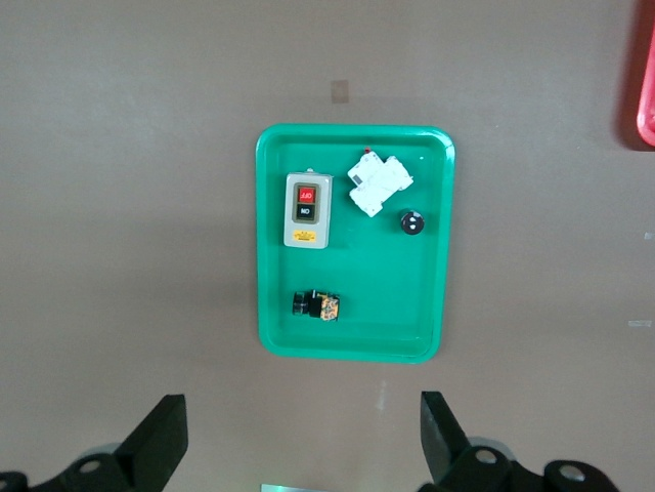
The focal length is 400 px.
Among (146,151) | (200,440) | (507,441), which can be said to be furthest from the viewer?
(200,440)

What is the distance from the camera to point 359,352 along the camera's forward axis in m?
0.582

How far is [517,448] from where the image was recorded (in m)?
0.620

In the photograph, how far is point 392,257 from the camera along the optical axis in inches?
22.47

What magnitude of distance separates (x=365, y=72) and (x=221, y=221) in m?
0.289

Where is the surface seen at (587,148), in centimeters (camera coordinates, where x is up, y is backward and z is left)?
(13.5, -51.8, -33.9)

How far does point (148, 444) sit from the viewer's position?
119 millimetres

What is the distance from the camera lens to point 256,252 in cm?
58.6

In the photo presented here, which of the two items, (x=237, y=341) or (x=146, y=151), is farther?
(x=237, y=341)

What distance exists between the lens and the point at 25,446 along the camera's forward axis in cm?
69.9

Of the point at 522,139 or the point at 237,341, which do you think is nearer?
the point at 522,139

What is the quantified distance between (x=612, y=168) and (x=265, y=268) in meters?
0.487

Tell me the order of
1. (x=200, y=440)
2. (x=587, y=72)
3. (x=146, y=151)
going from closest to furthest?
(x=587, y=72) < (x=146, y=151) < (x=200, y=440)

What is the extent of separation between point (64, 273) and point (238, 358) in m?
0.305

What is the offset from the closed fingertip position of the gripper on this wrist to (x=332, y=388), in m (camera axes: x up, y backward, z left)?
(-0.156, -0.460, -0.013)

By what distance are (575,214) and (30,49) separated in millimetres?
789

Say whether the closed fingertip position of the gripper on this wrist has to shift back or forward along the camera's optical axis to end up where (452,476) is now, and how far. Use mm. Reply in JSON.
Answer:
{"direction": "back", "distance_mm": 68}

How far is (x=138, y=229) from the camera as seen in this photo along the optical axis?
59.4 cm

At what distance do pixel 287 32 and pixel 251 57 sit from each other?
0.058 metres

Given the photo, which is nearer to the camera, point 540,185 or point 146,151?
point 540,185

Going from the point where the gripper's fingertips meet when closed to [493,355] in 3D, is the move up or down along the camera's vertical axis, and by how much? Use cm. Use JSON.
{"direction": "down", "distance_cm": 9.4}

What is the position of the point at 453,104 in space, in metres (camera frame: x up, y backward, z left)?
(0.192, -0.520, -0.162)

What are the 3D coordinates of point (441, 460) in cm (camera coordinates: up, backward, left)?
(-6.4, -12.0, -3.4)

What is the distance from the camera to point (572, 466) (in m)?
0.096

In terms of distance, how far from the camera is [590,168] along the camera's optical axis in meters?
0.523

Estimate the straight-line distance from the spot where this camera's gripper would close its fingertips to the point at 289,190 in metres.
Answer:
0.376

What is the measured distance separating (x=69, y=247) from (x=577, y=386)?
805 mm
